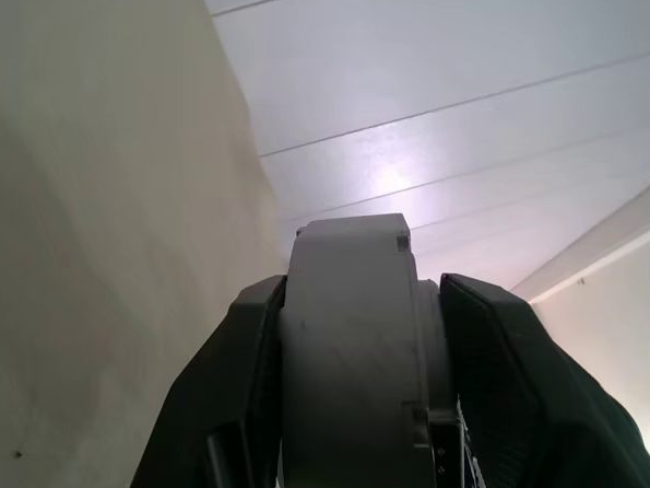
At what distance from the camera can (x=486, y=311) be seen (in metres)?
0.074

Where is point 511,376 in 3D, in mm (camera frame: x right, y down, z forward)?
(28, 20, 63)

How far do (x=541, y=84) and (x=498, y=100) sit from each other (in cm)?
6.9

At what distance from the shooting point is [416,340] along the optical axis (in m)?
0.077

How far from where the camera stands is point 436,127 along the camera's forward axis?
2.571ft

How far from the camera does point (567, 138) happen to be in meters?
0.842

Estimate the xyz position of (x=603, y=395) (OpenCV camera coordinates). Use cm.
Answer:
(4.1, 2.2, 6.3)

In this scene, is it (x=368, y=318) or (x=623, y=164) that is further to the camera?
(x=623, y=164)

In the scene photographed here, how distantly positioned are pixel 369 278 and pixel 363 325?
0.46 inches

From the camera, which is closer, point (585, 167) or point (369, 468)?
point (369, 468)

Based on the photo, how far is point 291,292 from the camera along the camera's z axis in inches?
3.42

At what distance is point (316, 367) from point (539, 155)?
0.933m

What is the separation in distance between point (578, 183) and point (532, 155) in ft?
0.561

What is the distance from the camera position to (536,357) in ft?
0.210

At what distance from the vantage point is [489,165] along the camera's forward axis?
887mm

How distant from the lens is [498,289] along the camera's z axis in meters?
0.084

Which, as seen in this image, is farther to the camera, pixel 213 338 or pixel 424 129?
pixel 424 129

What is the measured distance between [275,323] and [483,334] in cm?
3.7

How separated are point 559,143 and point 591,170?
0.435ft

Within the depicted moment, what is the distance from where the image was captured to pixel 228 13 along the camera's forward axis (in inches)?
21.26

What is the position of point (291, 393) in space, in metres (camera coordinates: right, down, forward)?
(-0.006, 0.026, 0.075)
